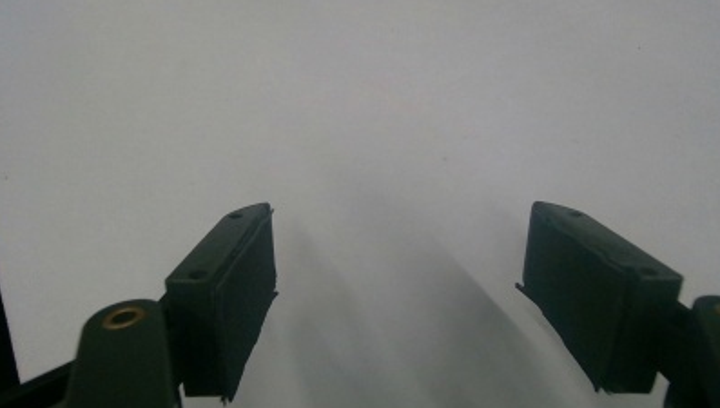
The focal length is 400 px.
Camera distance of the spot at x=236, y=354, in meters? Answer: 0.073 meters.
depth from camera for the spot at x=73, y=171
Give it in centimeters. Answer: 14.3 centimeters.
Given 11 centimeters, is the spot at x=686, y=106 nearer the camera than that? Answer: No.
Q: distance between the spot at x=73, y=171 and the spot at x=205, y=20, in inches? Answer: 3.7 inches.
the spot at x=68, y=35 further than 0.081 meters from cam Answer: Yes.
